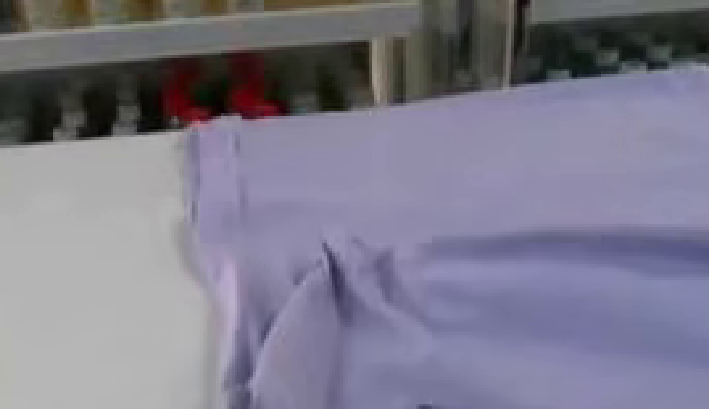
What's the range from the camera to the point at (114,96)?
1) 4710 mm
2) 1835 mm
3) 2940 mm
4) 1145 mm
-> 4
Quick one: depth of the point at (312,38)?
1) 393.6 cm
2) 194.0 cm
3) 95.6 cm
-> 3
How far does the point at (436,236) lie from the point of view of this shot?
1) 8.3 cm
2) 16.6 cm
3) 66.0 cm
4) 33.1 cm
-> 4
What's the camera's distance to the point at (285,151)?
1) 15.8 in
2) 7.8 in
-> 1
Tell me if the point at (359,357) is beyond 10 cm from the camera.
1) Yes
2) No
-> 1
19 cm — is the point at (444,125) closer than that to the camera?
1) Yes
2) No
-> 2
